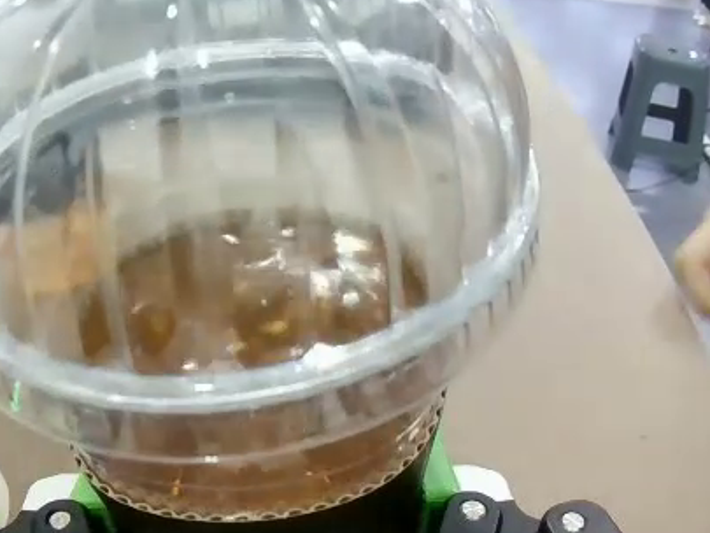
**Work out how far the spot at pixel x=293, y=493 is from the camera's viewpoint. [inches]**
The depth is 3.5 in.

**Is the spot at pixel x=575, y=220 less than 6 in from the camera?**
Nope

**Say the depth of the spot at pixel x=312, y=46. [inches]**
The spot at pixel x=312, y=46 sits about 3.0 in away.

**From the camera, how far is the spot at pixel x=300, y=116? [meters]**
Roughly 0.075 m from the viewpoint.

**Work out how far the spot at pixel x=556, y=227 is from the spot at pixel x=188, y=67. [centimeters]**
That's roughly 28.1 cm.

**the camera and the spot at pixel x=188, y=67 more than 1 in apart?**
Yep

